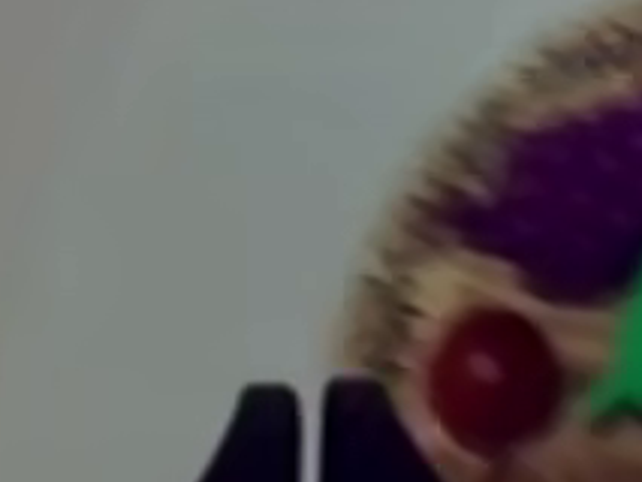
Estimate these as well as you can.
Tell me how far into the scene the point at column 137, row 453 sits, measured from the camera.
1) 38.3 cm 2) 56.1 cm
2) 56.1 cm
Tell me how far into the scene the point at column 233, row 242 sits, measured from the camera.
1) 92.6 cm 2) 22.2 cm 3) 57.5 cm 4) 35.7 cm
3) 57.5 cm
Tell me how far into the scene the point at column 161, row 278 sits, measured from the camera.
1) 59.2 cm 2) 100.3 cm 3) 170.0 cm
1) 59.2 cm
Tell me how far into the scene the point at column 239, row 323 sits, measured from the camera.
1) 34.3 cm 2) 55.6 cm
2) 55.6 cm
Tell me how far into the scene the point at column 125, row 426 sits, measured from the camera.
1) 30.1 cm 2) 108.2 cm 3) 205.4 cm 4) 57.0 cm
4) 57.0 cm
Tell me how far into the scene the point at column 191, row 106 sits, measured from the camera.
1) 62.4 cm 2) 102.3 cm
1) 62.4 cm
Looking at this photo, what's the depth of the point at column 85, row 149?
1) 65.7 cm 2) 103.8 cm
1) 65.7 cm
